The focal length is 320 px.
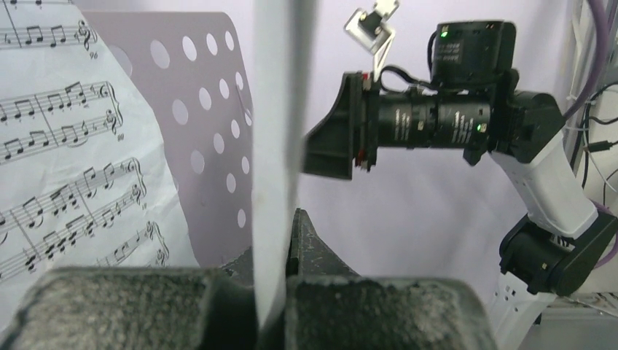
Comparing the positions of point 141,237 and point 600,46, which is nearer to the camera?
point 141,237

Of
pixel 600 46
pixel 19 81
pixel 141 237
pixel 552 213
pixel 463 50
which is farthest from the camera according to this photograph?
pixel 600 46

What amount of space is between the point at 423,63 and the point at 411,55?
28 mm

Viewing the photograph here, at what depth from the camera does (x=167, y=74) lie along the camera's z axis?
23.1 cm

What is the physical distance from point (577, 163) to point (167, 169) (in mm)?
761

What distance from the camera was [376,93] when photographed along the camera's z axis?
0.288 meters

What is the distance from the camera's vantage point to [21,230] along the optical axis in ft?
0.413

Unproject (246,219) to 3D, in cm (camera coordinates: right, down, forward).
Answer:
(-6.7, 4.6, 34.5)

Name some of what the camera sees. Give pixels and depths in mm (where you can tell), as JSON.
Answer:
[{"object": "pinched page", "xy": [272, 145]}, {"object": "resting page", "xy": [66, 145], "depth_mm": 141}]

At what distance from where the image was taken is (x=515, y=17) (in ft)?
1.888

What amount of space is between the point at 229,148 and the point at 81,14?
18.6cm

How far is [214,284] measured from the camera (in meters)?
0.035

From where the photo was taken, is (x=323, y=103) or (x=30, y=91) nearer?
(x=30, y=91)

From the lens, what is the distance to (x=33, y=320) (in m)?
0.031

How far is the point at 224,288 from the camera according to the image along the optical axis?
0.125ft

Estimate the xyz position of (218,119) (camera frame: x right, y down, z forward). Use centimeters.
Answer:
(-8.6, -5.5, 30.3)

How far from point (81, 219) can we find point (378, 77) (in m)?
0.253

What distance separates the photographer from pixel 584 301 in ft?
2.671
